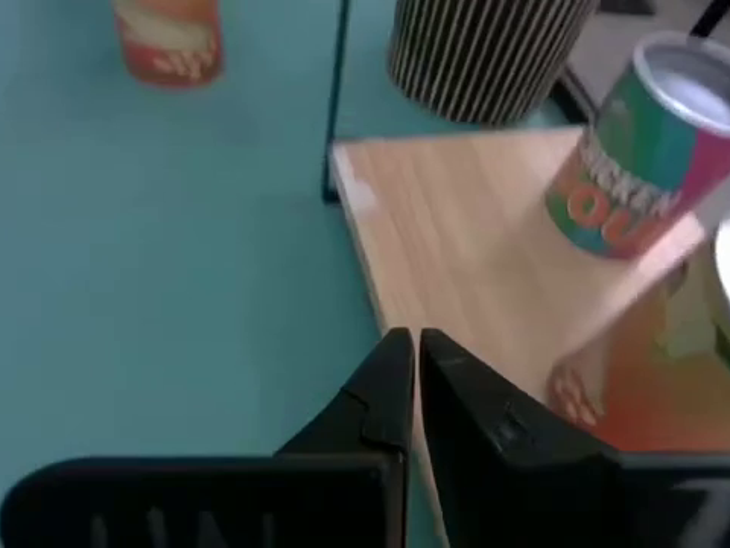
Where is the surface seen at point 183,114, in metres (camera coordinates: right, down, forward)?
(-0.116, -0.101, 0.317)

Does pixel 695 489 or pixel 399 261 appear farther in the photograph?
pixel 399 261

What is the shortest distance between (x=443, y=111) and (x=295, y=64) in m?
0.113

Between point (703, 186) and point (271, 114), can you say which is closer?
point (703, 186)

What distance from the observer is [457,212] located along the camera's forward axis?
0.817 ft

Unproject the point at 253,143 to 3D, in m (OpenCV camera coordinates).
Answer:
(-0.070, -0.082, 0.313)

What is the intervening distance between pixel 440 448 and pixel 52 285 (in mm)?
227

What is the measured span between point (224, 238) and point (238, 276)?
2.6 cm

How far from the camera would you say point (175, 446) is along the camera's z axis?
0.210 metres

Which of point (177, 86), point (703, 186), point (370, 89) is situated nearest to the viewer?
point (703, 186)

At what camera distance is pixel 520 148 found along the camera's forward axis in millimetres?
283

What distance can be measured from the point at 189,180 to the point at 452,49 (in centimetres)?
18.3

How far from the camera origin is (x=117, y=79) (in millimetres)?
325

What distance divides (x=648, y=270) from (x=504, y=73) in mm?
156

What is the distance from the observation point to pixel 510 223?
0.250 metres

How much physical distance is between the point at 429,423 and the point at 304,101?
0.293m

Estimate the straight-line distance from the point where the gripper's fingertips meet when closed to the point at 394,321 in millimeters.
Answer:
101

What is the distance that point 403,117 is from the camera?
1.142ft

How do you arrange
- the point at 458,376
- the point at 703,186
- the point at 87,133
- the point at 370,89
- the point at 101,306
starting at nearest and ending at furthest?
the point at 458,376
the point at 703,186
the point at 101,306
the point at 87,133
the point at 370,89

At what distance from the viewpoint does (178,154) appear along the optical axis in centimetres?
29.9

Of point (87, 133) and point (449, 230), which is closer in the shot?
point (449, 230)

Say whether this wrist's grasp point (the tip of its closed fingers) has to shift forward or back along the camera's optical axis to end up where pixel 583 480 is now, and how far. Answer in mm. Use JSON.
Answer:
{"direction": "back", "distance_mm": 70}

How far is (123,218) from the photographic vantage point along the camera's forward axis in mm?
268

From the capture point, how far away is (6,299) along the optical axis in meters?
0.234

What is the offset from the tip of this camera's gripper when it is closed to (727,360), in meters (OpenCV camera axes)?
(0.074, 0.003, 0.008)

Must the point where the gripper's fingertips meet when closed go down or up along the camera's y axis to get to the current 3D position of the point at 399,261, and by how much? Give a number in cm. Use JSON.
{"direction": "up", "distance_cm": 2.4}

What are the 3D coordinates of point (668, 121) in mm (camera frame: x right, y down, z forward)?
(117, -59, 186)
